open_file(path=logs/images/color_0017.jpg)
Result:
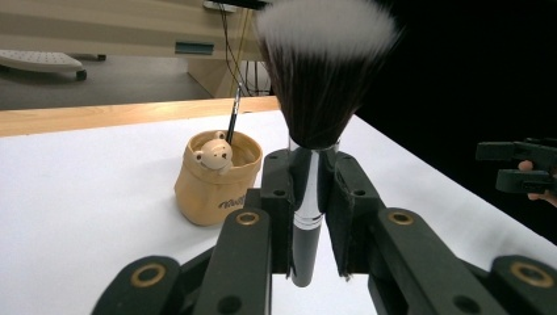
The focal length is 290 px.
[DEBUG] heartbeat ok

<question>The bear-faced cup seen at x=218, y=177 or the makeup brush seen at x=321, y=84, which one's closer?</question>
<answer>the makeup brush</answer>
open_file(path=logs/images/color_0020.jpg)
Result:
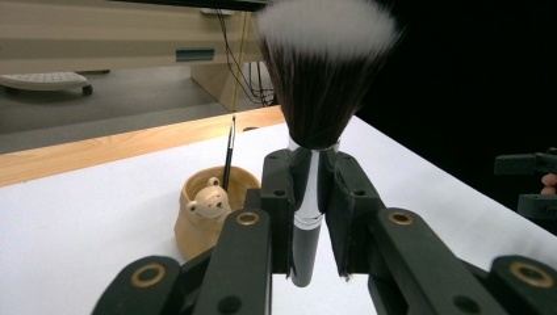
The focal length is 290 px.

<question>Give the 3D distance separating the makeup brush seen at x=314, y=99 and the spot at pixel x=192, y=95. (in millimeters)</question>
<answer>2006 millimetres</answer>
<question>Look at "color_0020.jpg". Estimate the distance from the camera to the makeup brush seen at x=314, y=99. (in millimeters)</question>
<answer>69 millimetres</answer>
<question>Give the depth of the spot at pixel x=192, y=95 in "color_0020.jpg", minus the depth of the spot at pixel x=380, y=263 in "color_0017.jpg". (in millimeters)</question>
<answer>1868 millimetres</answer>
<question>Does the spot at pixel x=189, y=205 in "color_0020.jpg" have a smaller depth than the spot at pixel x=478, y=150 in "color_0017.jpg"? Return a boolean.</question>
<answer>true</answer>
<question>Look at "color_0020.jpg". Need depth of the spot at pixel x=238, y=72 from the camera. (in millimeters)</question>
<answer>1720 millimetres</answer>
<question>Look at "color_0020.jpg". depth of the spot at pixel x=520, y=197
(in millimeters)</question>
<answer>278 millimetres</answer>
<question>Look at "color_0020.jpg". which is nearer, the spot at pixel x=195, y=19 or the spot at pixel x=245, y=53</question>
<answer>the spot at pixel x=195, y=19</answer>
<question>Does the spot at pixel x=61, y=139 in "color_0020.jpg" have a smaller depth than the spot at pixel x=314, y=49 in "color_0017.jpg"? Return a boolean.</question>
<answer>false</answer>
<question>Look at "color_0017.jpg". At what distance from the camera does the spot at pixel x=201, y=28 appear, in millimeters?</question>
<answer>1464 millimetres</answer>
